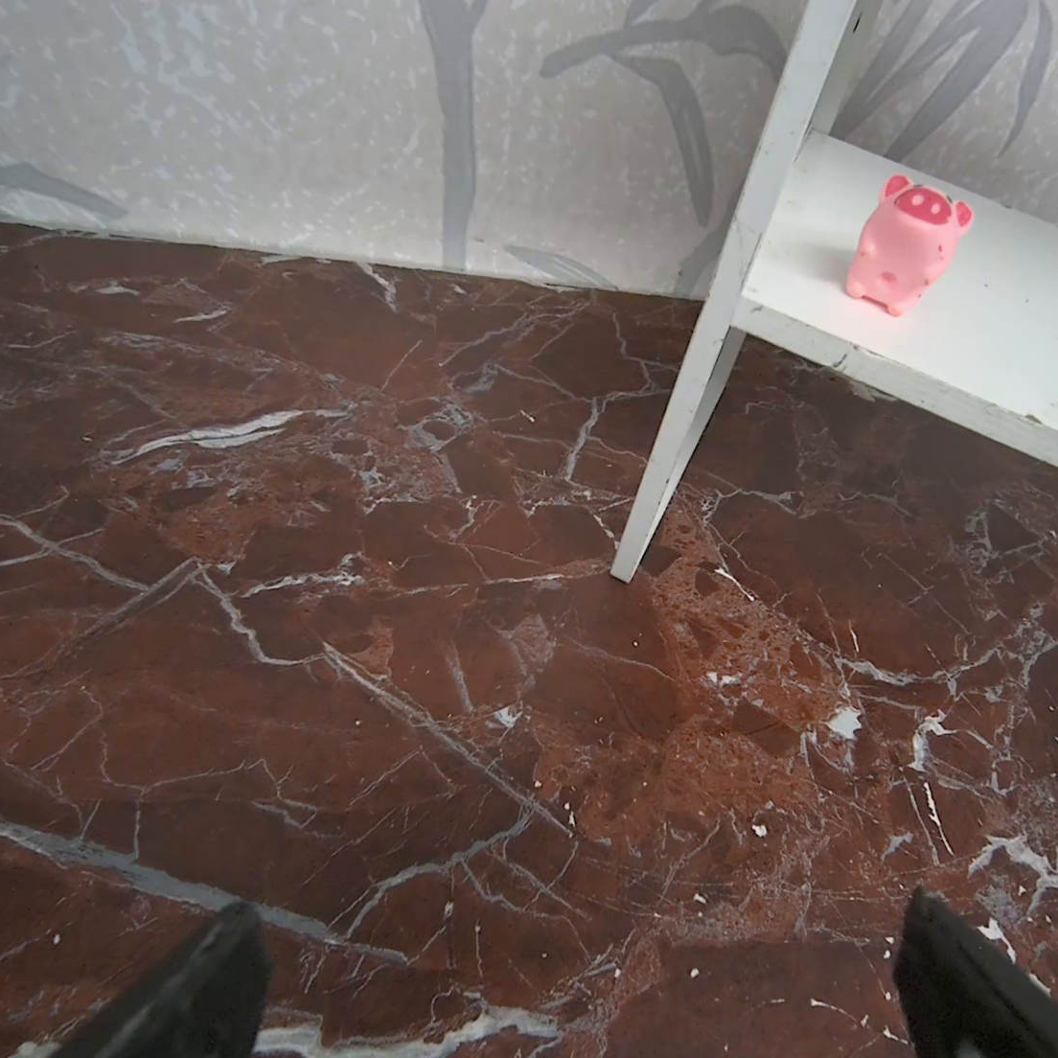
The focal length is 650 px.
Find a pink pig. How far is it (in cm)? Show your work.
Pixel: (913, 229)
Endpoints: (865, 227), (944, 269)
Apparent span = sqrt((944 - 865)**2 + (269 - 227)**2) = 89 px
True span ~ 3.0 cm
Depth = focal length * true span / apparent span = 650 * 3.0 / 89 = 21.9 cm
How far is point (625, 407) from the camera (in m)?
0.450
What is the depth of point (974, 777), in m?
0.328
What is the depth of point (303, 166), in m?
0.480
